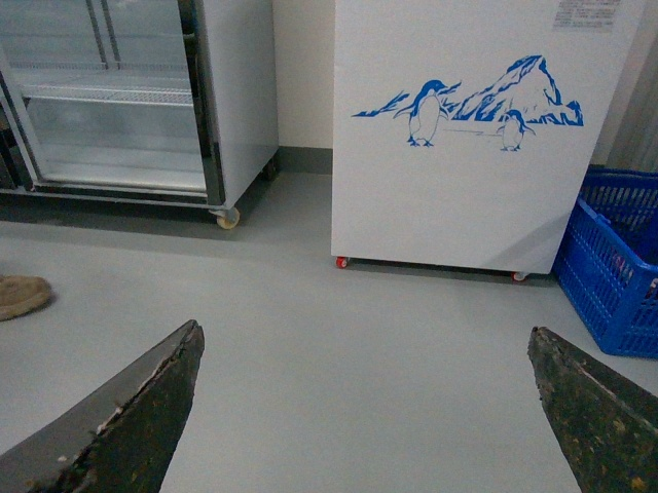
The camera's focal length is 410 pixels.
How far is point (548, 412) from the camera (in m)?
0.09
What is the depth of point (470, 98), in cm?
74.1
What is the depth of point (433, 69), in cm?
72.3
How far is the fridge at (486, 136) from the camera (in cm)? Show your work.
True span ≈ 49.2 cm
Edges: (334, 134), (596, 139)
Apparent span = sqrt((596 - 334)^2 + (139 - 134)^2) = 262 px
Depth = focal length * true span / apparent span = 410 * 49.2 / 262 = 77.0 cm
